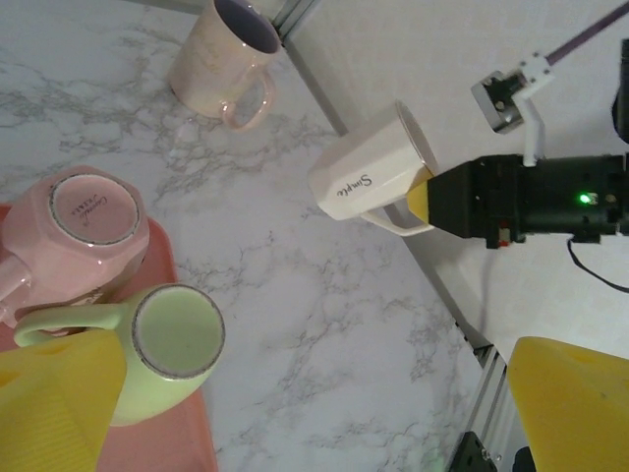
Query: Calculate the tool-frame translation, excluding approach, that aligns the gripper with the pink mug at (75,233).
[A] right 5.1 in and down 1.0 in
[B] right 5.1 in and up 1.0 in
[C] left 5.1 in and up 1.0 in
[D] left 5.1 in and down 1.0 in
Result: D
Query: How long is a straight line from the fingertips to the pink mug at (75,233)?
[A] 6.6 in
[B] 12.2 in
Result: A
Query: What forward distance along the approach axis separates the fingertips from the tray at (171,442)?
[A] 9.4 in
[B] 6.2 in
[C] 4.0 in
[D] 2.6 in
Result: C
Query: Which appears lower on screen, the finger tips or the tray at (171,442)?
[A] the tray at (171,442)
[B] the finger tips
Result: A
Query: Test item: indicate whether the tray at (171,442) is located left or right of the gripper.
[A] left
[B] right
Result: A
